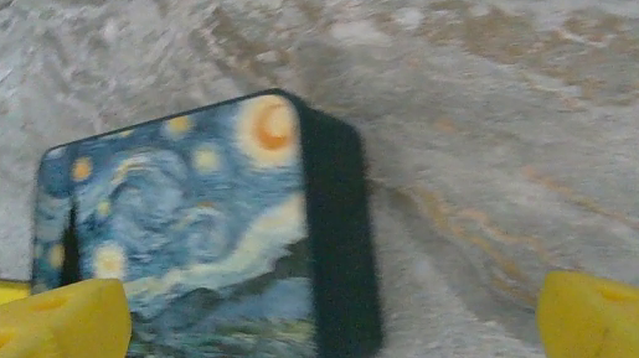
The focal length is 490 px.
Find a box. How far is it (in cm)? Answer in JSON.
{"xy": [202, 253], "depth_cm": 21.2}
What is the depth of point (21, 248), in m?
0.383
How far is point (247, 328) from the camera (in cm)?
19.5
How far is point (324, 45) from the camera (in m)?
0.294
